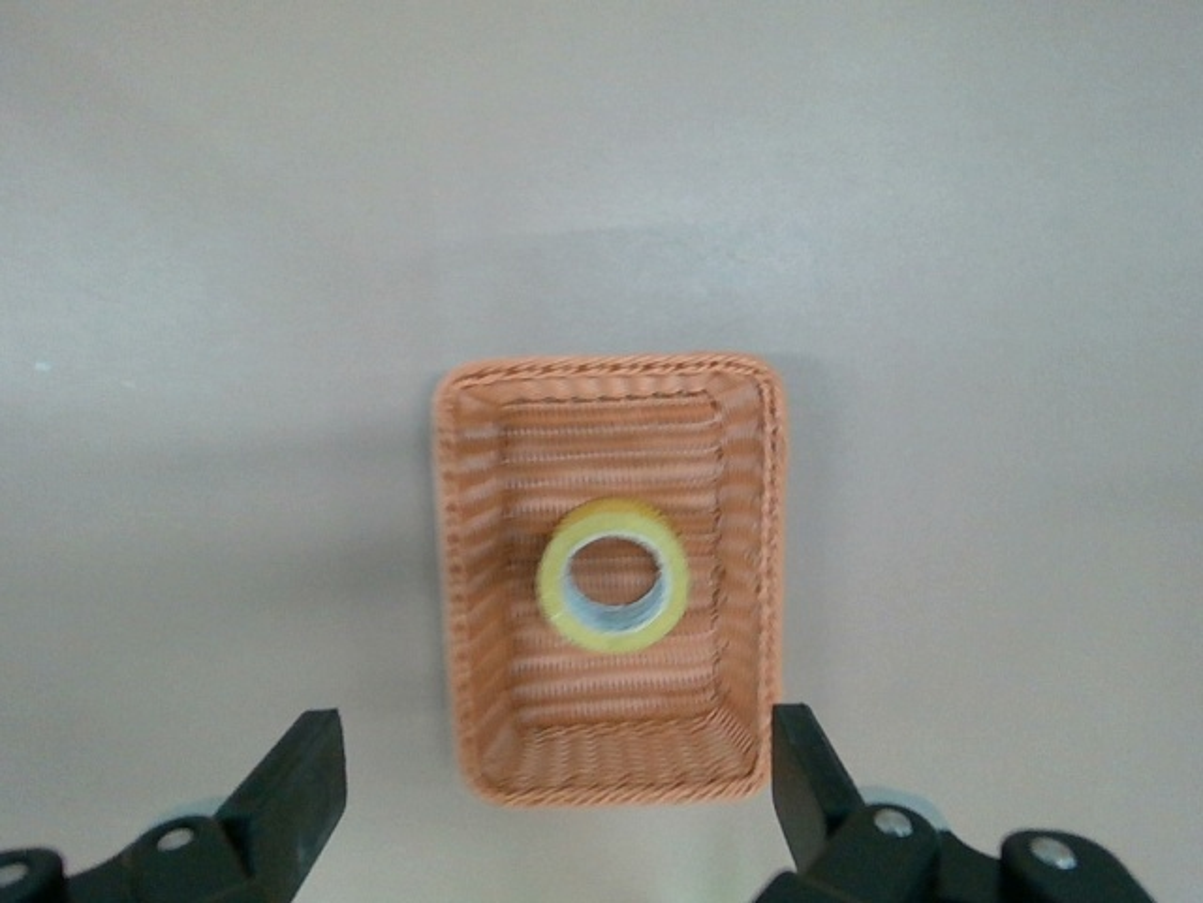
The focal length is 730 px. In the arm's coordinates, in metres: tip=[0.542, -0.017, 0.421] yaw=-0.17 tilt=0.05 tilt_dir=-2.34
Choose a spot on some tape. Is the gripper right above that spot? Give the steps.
Tape: at (604, 629)
Spot straight below the gripper: (600, 450)
Offset right in the image ≈ 0.002 m
Offset up in the image ≈ -0.136 m
Image right, in the arm's axes = (cos(yaw), sin(yaw)) = (cos(-0.17), sin(-0.17)) = (0.986, -0.169)
Image up, in the arm's axes = (-sin(yaw), cos(yaw)) = (0.169, 0.986)
Move = offset right × image right + offset up × image up = 0.002 × (0.986, -0.169) + (-0.136) × (0.169, 0.986) = (-0.021, -0.134) m
Goal = tip + move = (0.542, -0.017) + (-0.021, -0.134) = (0.521, -0.151) m
Distance to move = √((-0.021)² + (-0.134)²) = 0.136 m
Lined up (within 0.02 m)? 0.136 ≥ 0.02, so no
